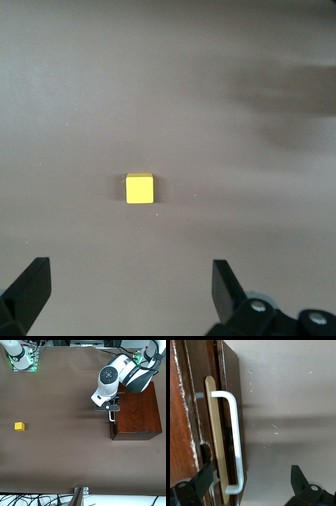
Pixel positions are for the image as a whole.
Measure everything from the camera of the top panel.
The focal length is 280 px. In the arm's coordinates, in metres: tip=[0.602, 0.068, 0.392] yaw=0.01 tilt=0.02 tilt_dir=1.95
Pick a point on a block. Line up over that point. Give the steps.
Block: pixel (139, 188)
Spot straight below the gripper: (145, 179)
Offset right in the picture ≈ -0.010 m
Offset up in the picture ≈ -0.018 m
Picture right, in the arm's axes = (cos(yaw), sin(yaw)) = (cos(0.01), sin(0.01)) = (1.000, 0.010)
Picture up, in the arm's axes = (-sin(yaw), cos(yaw)) = (-0.010, 1.000)
Move = offset right · picture right + offset up · picture up = -0.010 · (1.000, 0.010) + (-0.018) · (-0.010, 1.000) = (-0.010, -0.018) m
Target = tip + move = (0.602, 0.068) + (-0.010, -0.018) = (0.592, 0.050) m
Distance to move = √((-0.010)² + (-0.018)²) = 0.021 m
Lined up before moving (within 0.02 m)? 0.021 ≥ 0.02, so no
